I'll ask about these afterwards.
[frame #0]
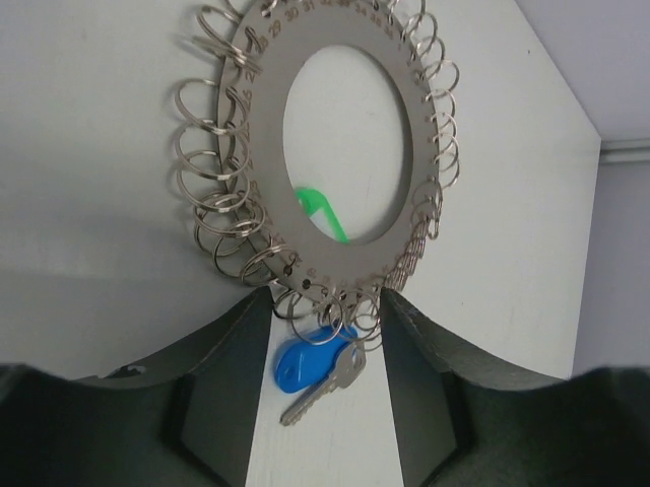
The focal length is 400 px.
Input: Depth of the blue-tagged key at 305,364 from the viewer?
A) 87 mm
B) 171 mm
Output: B)
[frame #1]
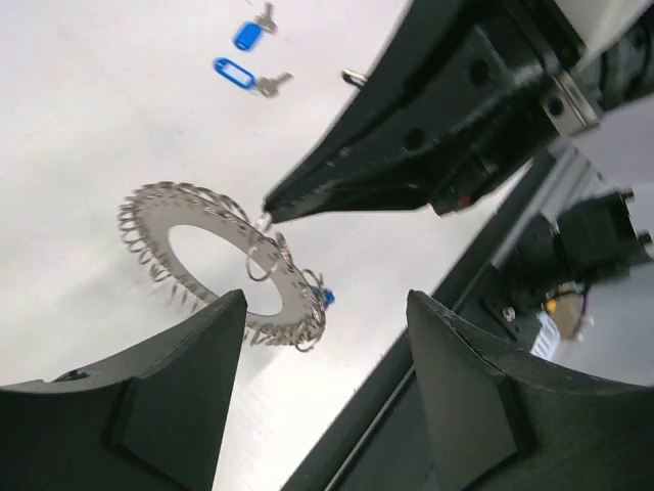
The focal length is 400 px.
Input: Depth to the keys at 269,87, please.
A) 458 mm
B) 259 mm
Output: A)
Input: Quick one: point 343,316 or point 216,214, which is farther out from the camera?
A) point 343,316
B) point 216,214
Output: A)
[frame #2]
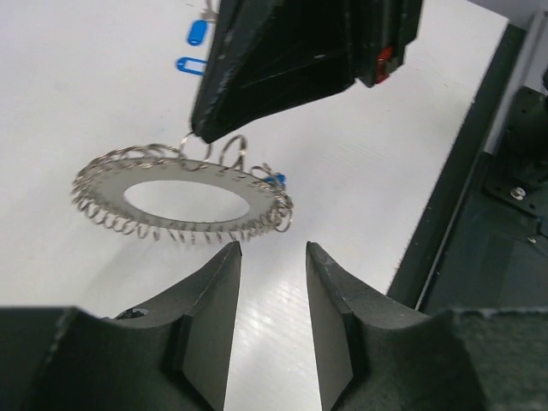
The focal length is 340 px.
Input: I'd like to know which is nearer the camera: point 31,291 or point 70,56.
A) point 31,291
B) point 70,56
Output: A)
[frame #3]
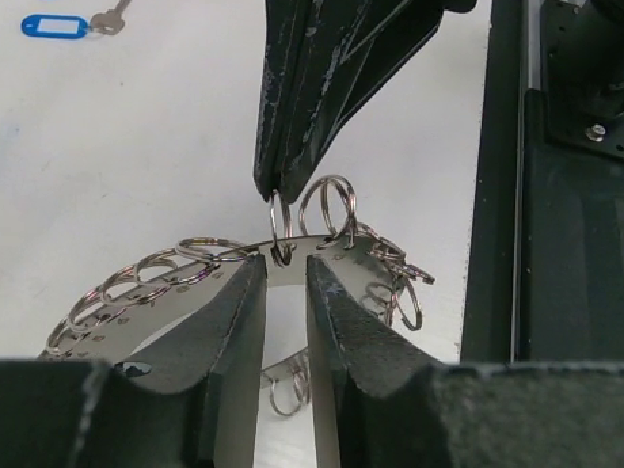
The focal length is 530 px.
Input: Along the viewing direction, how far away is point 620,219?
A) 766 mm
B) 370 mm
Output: B)
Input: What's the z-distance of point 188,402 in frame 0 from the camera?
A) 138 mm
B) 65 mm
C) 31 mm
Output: B)
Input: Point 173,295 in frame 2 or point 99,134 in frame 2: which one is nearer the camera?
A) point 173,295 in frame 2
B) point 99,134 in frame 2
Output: A)
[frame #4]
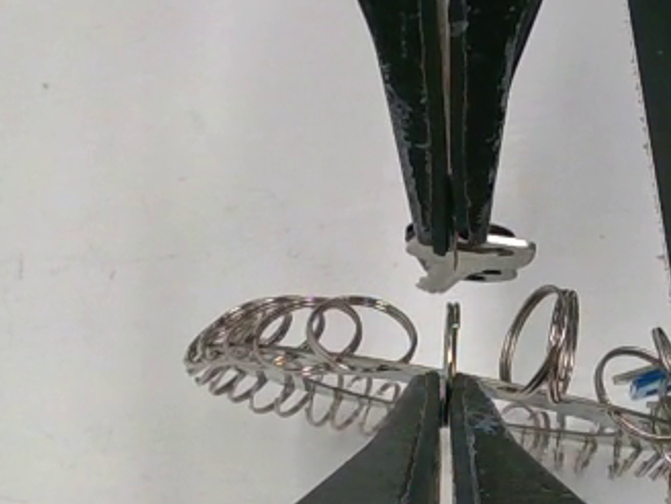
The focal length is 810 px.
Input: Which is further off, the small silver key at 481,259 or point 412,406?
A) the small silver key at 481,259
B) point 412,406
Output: A)
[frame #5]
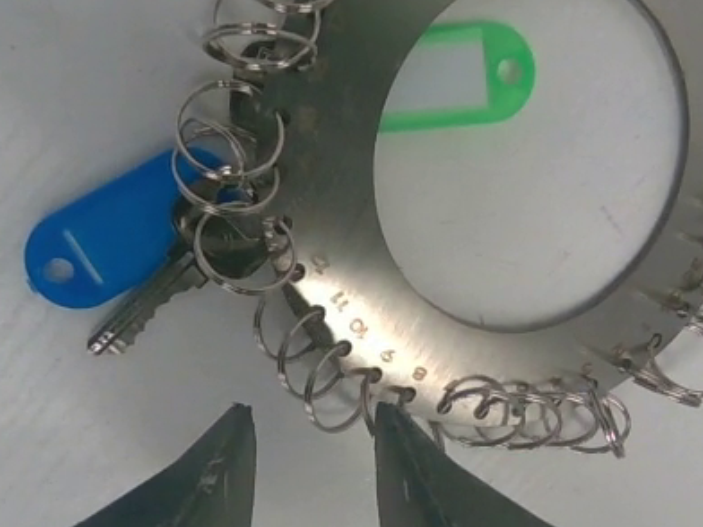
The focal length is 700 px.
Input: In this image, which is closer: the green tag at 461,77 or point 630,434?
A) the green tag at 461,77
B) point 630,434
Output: A)
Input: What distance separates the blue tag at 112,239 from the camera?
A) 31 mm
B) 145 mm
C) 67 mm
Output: B)
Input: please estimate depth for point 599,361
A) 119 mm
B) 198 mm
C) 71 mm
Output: B)
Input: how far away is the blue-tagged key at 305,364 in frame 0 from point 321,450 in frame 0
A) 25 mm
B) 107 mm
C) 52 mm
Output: C)
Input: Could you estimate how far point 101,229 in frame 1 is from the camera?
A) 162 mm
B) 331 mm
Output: B)
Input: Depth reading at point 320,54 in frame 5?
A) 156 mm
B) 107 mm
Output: A)
